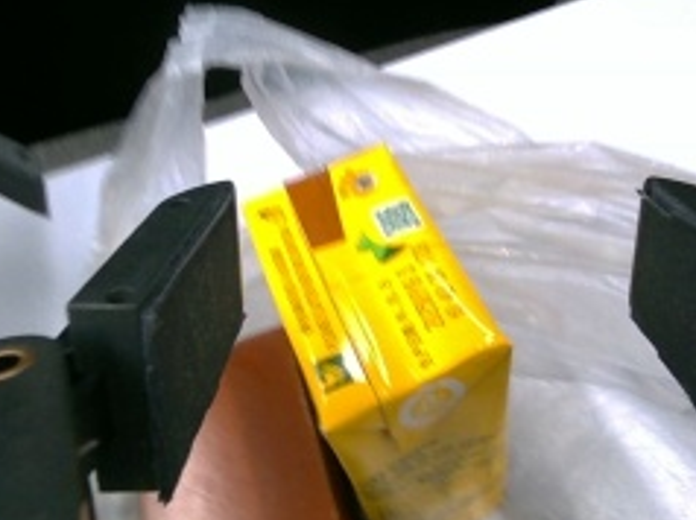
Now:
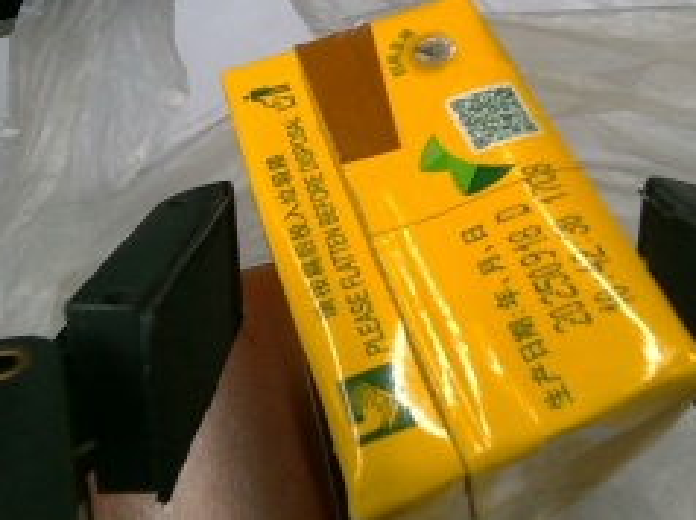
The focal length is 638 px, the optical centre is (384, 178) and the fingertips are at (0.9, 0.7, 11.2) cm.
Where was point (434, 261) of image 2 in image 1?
[362, 300]
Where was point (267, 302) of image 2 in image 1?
[273, 354]
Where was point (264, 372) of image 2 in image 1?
[281, 413]
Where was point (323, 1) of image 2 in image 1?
[304, 147]
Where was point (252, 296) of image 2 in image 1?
[267, 352]
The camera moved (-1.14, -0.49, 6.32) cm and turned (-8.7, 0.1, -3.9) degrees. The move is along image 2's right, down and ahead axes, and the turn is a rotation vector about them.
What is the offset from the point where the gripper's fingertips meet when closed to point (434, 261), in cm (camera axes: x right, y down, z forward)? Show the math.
Same point in image 1: (362, 300)
Lens distortion: small
With the camera's turn undone = (362, 300) rotated by (8.7, -0.1, 3.9) degrees = (356, 200)
Parallax in x = 356 - 434 = -78 px
Pixels from centre = 356 - 384 = -28 px
Depth = (focal length * move right - pixels from centre * move ahead) / parallax = (638 * (-1.14) - (-28) * 6.32) / (-78) = (-727.32 - (-176.96)) / (-78) = -550.36 / (-78) = 7.1 cm
Right of the camera = (x - centre x) * depth / focal length = (434 - 384) * 7.1 / 638 = 0.6 cm
Down from the camera = (y - centre y) * depth / focal length = (261 - 178) * 7.1 / 638 = 0.9 cm
From the fingertips = (right, down, depth) - fingertips = (0.6, 0.9, 7.1) - (0.9, 0.7, 11.2) = (-0.3, 0.2, -4.1) cm
If I closed now, would that point be between the fingertips? maybe
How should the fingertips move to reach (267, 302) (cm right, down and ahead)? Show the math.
Same point in image 1: (273, 354)
Lens distortion: small
With the camera's turn undone = (273, 354) rotated by (8.7, -0.1, 3.9) degrees = (267, 246)
Parallax in y = 246 - 302 = -56 px
Pixels from centre = 246 - 178 = 68 px
Depth = (focal length * move down - pixels from centre * move ahead) / parallax = (638 * (-0.49) - 68 * 6.32) / (-56) = (-312.62 - 429.76) / (-56) = -742.38 / (-56) = 13.3 cm
Right of the camera = (x - centre x) * depth / focal length = (267 - 384) * 13.3 / 638 = -2.4 cm
Down from the camera = (y - centre y) * depth / focal length = (302 - 178) * 13.3 / 638 = 2.6 cm
From the fingertips = (right, down, depth) - fingertips = (-2.4, 2.6, 13.3) - (0.9, 0.7, 11.2) = (-3.3, 1.9, 2.1) cm
If I closed now, would that point be between the fingertips? no
